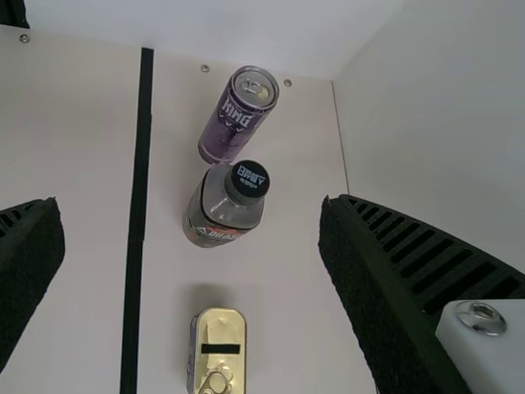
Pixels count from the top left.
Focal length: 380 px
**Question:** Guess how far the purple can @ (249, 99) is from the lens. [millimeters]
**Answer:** 397 mm

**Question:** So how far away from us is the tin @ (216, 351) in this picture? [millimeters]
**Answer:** 398 mm

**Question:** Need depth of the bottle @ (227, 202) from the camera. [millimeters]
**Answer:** 360 mm

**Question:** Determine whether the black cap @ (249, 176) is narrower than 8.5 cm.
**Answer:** yes

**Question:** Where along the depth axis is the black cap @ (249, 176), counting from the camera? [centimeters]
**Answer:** 34.7 cm

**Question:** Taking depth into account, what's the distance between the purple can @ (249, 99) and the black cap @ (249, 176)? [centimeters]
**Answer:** 9.6 cm

